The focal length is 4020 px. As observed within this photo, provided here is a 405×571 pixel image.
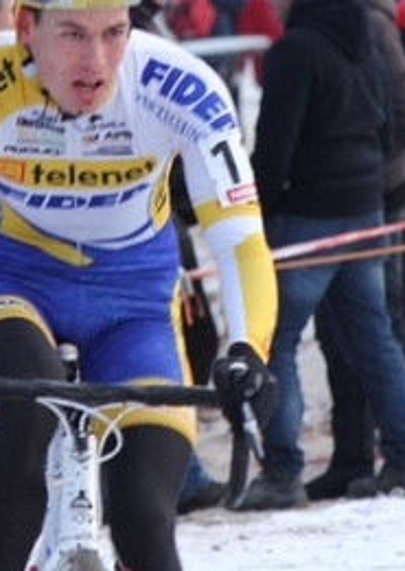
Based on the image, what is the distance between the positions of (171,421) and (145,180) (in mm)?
782

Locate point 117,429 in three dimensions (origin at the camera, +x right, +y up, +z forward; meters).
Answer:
(-0.18, -0.30, 8.47)

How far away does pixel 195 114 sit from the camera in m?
9.09

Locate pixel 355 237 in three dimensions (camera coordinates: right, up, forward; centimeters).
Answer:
(66, 21, 1725)

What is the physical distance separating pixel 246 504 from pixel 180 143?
8.65 m

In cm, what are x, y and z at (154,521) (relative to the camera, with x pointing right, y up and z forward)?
(-10, -49, 830)

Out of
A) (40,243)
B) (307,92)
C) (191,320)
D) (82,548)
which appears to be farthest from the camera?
(307,92)

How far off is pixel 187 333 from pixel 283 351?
17.8 feet

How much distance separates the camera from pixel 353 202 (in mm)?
17234

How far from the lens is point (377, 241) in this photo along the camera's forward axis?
59.4ft

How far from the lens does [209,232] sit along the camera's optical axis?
903 cm

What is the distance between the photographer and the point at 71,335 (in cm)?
913

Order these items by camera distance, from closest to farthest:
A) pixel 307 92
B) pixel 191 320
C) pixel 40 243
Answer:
pixel 40 243 → pixel 191 320 → pixel 307 92

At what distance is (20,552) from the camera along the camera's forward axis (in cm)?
864

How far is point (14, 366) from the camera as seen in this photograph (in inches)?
334

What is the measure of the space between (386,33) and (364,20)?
1560 millimetres

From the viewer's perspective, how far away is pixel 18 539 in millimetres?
8613

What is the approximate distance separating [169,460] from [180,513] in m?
9.06

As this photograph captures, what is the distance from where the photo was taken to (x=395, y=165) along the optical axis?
61.5 feet

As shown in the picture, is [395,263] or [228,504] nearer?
[228,504]

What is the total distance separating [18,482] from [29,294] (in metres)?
0.76
